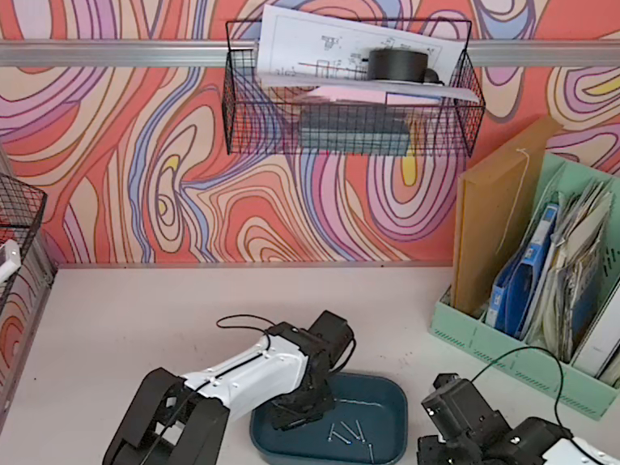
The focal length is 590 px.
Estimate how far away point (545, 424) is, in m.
0.63
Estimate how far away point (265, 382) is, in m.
0.66
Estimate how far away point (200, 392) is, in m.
0.58
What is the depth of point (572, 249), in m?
0.92
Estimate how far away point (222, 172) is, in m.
1.10
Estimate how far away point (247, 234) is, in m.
1.21
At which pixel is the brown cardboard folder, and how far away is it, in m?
(496, 193), 0.889 m
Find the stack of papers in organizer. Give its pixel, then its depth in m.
(581, 211), 0.948 m
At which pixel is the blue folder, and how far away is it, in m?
(512, 295), 1.002 m
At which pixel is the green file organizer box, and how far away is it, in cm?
(573, 279), 91.1 cm
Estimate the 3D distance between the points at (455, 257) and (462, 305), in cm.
11.4
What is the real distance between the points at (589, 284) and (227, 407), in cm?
71.4
